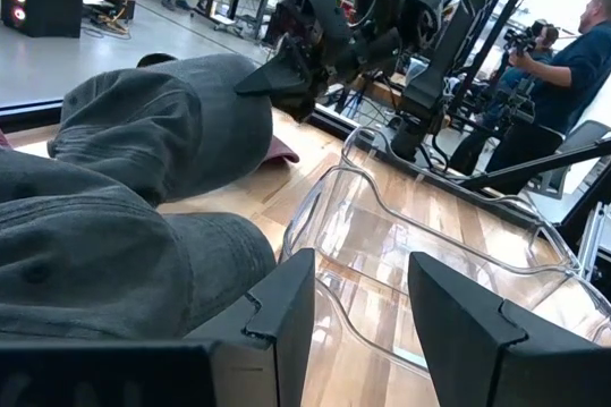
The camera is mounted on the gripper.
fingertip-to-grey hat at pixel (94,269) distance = 0.177 m
